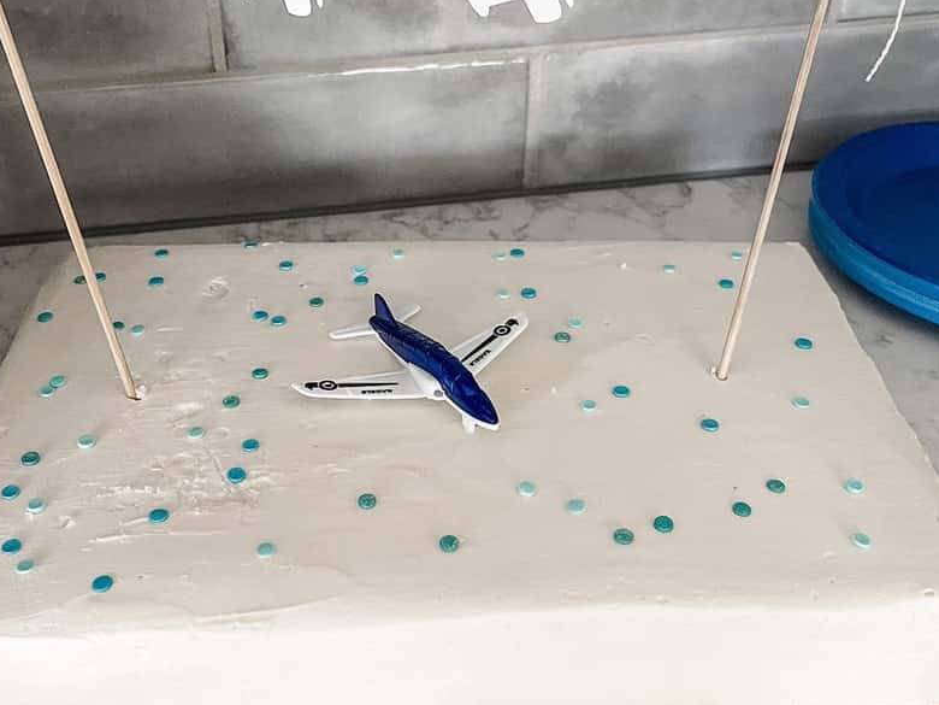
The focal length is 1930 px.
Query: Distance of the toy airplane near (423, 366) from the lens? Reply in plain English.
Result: The scene depth at the toy airplane near (423, 366) is 72.9 centimeters.
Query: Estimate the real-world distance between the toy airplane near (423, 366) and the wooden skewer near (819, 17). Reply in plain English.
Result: Going straight from the toy airplane near (423, 366) to the wooden skewer near (819, 17) covers 19.4 centimeters.
